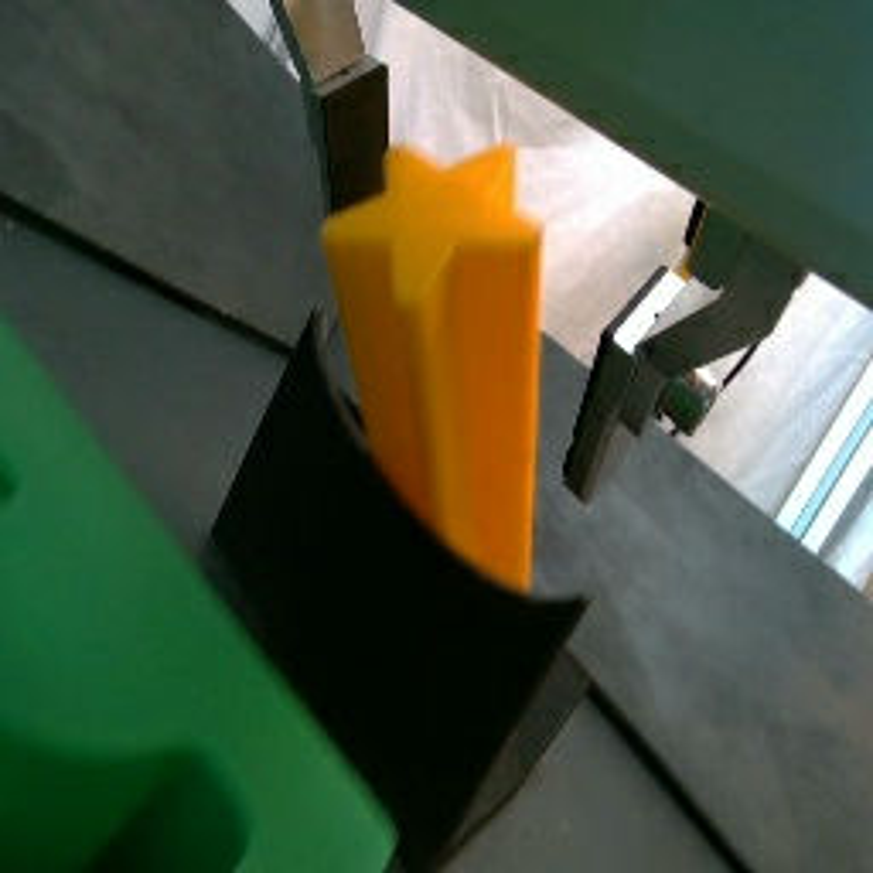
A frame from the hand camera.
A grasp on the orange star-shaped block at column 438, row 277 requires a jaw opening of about 4.8 cm.
